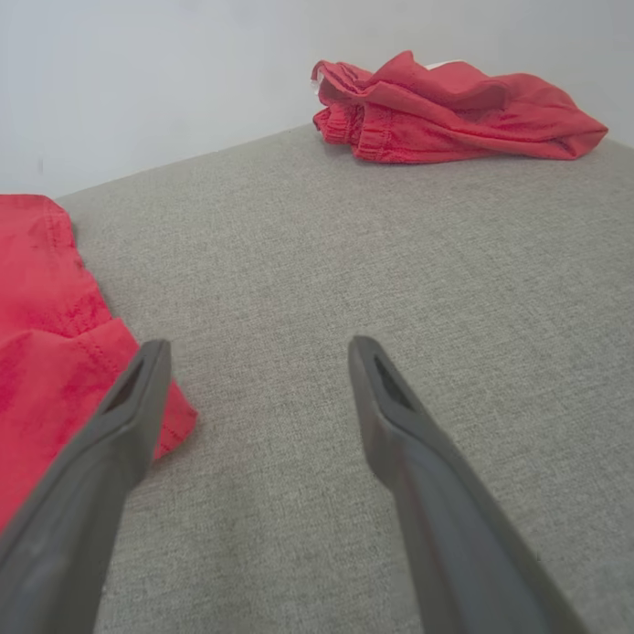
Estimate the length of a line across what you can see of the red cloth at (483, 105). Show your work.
Physical size ≈ 16.0 cm
Endpoints: (325, 109), (573, 103)
Size in the image = √((573 - 325)² + (109 - 103)²) = 248 px
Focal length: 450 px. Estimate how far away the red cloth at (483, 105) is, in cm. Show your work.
Distance from the camera = focal length · physical size / size in the image = 450 · 16.0 / 248 = 29.0 cm
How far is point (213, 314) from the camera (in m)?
0.22
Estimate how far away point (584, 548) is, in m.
0.12
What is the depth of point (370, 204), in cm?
26.7
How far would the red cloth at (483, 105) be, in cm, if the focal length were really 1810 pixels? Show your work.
Distance from the camera = focal length · physical size / size in the image = 1810 · 16.0 / 248 = 116.8 cm
